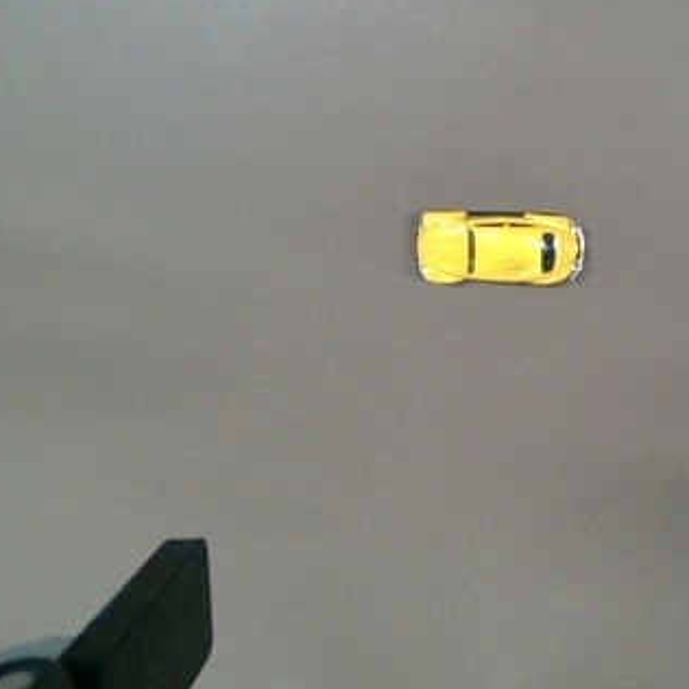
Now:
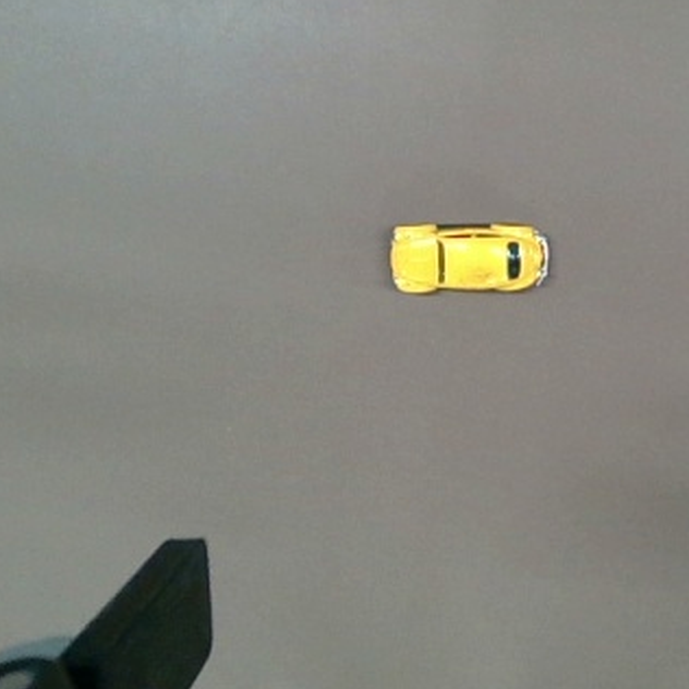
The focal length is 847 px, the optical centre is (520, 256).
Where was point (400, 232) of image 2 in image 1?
[428, 218]
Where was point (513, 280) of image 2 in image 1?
[546, 273]
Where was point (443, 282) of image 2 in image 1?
[472, 273]
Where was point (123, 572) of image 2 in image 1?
[126, 564]
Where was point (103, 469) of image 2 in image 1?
[108, 457]
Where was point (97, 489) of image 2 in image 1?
[101, 477]
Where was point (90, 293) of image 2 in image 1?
[99, 272]
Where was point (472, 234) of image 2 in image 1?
[504, 223]
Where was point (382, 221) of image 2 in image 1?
[409, 206]
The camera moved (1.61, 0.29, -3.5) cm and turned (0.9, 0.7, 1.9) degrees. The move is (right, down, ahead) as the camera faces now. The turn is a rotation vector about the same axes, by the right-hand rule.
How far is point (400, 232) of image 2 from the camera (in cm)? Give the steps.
Match in image 1: (428, 218)
Lens distortion: small
With the camera's turn undone = (428, 218) rotated by (-0.9, -0.7, -1.9) degrees = (417, 235)
Disparity in x = 417 - 400 = 17 px
Pixels from centre = 417 - 520 = -103 px
Depth = (focal length * move right - pixels from centre * move ahead) / disparity = (847 * 1.61 - (-103) * (-3.5)) / 17 = (1363.67 - 360.5) / 17 = 1003.17 / 17 = 59.0 cm
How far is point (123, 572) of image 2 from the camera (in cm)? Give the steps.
Match in image 1: (126, 564)
Lens distortion: small
With the camera's turn undone = (126, 564) rotated by (-0.9, -0.7, -1.9) degrees = (122, 594)
Disparity in y = 594 - 572 = 22 px
Pixels from centre = 594 - 256 = 338 px
Depth = (focal length * move down - pixels from centre * move ahead) / disparity = (847 * 0.29 - 338 * (-3.5)) / 22 = (245.63 - (-1183)) / 22 = 1428.63 / 22 = 64.9 cm
